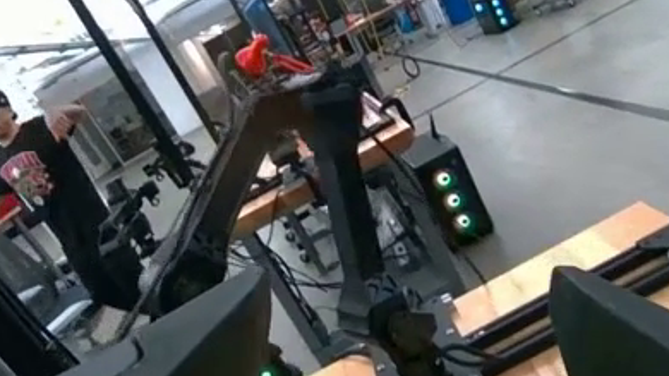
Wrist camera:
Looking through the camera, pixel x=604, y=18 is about 4.84 m away.
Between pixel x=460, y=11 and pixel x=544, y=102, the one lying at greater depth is pixel x=460, y=11.
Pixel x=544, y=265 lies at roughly 0.79 m from the camera.
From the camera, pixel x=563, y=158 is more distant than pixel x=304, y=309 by 0.87 m.
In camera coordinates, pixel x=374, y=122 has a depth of 2.06 m.
